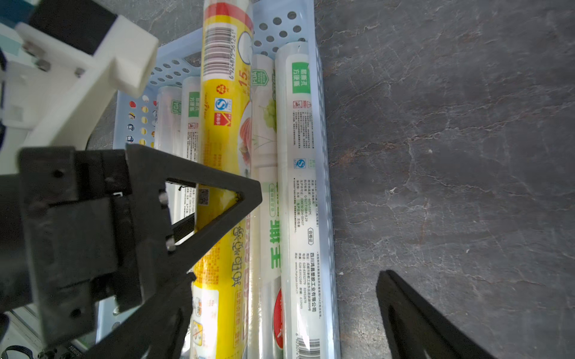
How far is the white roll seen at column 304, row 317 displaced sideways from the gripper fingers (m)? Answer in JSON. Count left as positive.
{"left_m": -0.017}
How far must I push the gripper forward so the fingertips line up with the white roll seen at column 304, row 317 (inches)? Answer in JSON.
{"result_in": 1.6}
